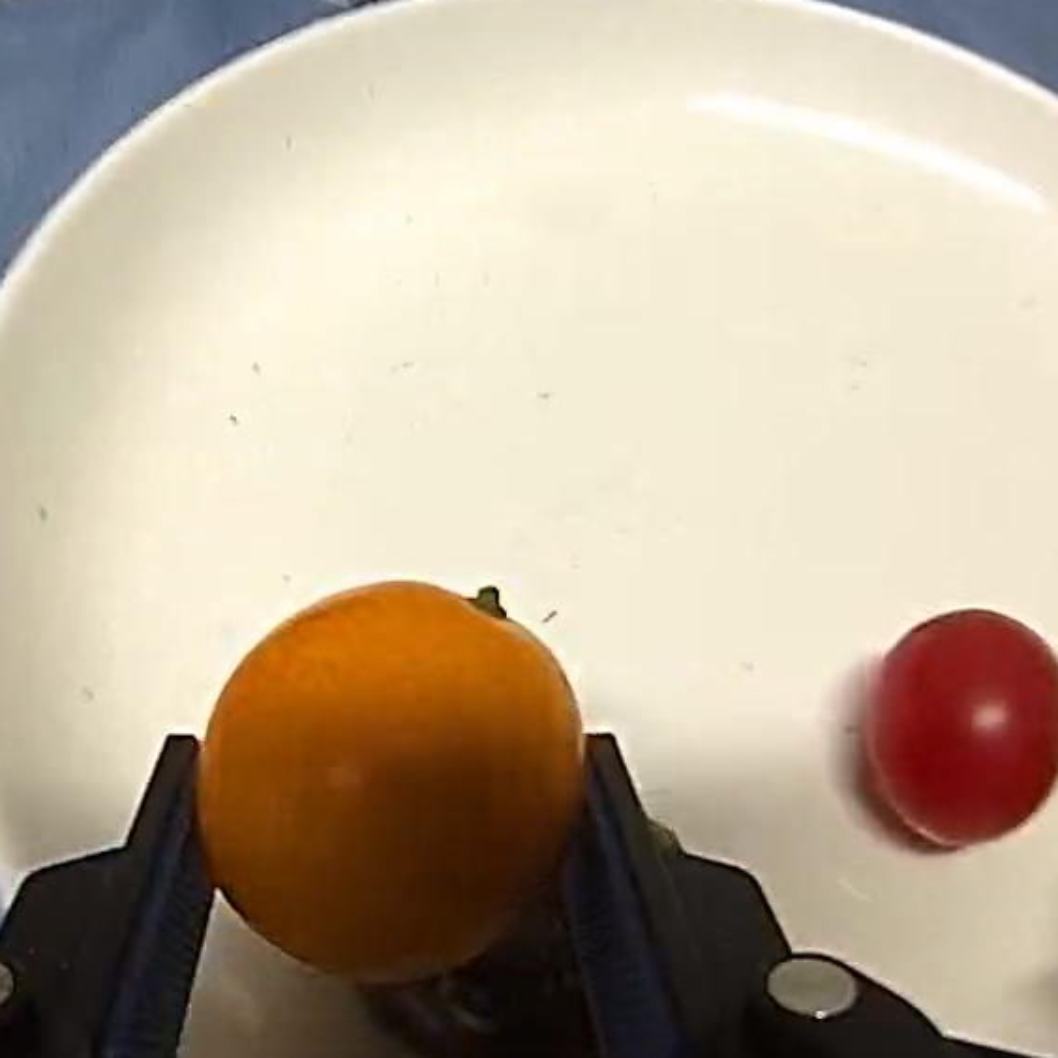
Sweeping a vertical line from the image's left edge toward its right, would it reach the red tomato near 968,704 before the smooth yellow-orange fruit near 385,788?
No.
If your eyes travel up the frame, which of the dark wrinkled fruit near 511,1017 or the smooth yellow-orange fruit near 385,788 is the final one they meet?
The smooth yellow-orange fruit.
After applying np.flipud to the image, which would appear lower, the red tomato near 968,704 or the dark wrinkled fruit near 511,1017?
The red tomato.
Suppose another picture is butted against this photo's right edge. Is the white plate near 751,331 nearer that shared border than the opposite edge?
Yes.
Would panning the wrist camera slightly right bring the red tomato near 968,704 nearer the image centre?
Yes.
